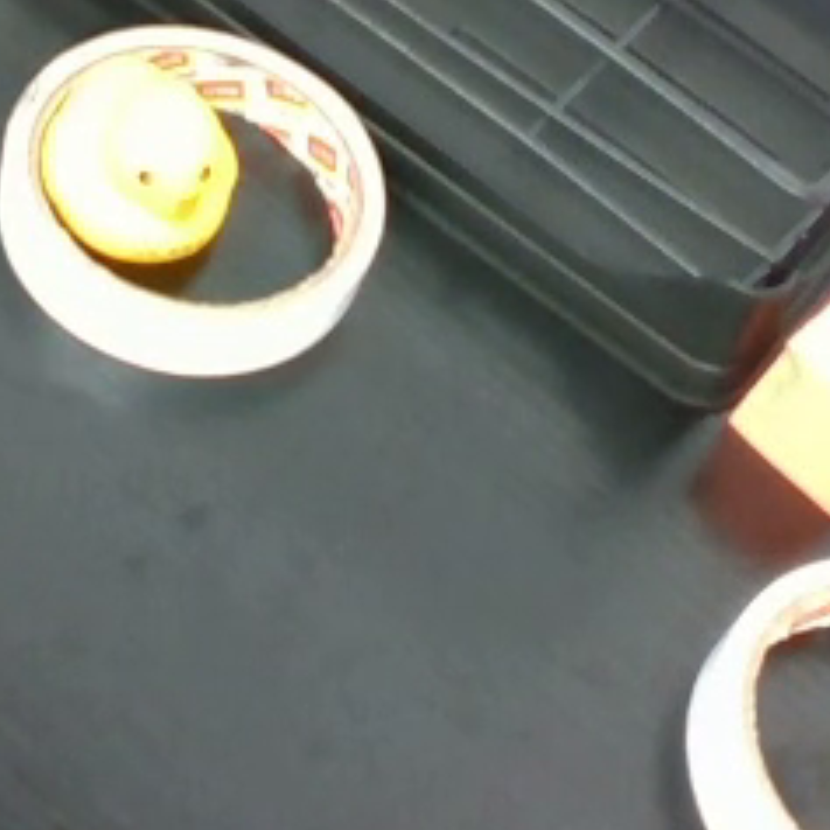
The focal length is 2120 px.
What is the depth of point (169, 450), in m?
0.48
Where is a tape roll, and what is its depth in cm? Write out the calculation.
Position in the image: (173, 334)
Edges: (12, 113), (359, 287)
Size in pixels = sqrt((359 - 12)^2 + (287 - 113)^2) = 388 px
Real size ≈ 9.2 cm
Distance = focal length * real size / size in pixels = 2120 * 9.2 / 388 = 50.3 cm
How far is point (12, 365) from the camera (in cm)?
48.6
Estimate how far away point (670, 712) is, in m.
0.48
